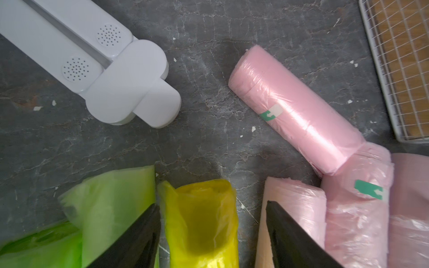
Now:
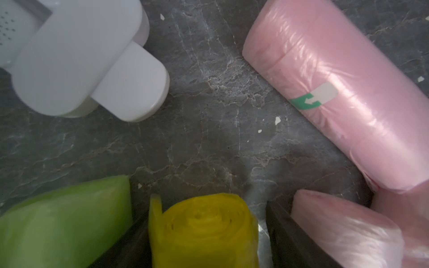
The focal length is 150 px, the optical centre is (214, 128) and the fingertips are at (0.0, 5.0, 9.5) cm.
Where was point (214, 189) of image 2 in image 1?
[210, 177]
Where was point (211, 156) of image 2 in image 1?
[208, 154]
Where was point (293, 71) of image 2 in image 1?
[257, 97]
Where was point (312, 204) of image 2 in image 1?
[274, 181]
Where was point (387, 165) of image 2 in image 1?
[320, 156]
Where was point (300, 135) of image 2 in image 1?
[269, 139]
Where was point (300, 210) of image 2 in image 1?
[267, 187]
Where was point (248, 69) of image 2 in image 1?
[233, 94]
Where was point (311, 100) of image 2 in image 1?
[270, 115]
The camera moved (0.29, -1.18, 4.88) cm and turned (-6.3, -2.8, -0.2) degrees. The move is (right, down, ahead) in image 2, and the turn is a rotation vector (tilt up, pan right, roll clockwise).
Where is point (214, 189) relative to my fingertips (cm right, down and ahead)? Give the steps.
In image 1: (210, 177)
Lens distortion: small
Corrected for the turn = (210, 177) rotated by (6.3, 2.8, 0.2) degrees = (217, 159)
Disparity in y = 159 - 189 = -30 px
Pixels from centre = 159 - 128 = 31 px
Depth = (focal length · move down - pixels from centre · move ahead) / disparity = (150 · (-1.18) - 31 · 4.88) / (-30) = (-177 - 151.28) / (-30) = -328.28 / (-30) = 10.9 cm
Right of the camera ≈ 0.1 cm
Down from the camera ≈ 4.2 cm
From the fingertips = (right, down, depth) - fingertips = (0.1, 4.2, 10.9) - (0.0, 5.0, 9.5) = (0.1, -0.8, 1.4) cm
Is that point where the fingertips would close? no
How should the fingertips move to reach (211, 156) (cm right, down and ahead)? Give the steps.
In image 1: (208, 154)
Lens distortion: small
Corrected for the turn = (208, 154) rotated by (6.3, 2.8, 0.2) degrees = (215, 137)
Disparity in y = 137 - 156 = -19 px
Pixels from centre = 137 - 128 = 9 px
Depth = (focal length · move down - pixels from centre · move ahead) / disparity = (150 · (-1.18) - 9 · 4.88) / (-19) = (-177 - 43.92) / (-19) = -220.92 / (-19) = 11.6 cm
Right of the camera = (x - centre x) · depth / focal length = (211 - 214) · 11.6 / 150 = -0.2 cm
Down from the camera = (y - centre y) · depth / focal length = (156 - 128) · 11.6 / 150 = 2.2 cm
From the fingertips = (right, down, depth) - fingertips = (-0.2, 2.2, 11.6) - (0.0, 5.0, 9.5) = (-0.2, -2.8, 2.1) cm
Is that point where the fingertips would close? no
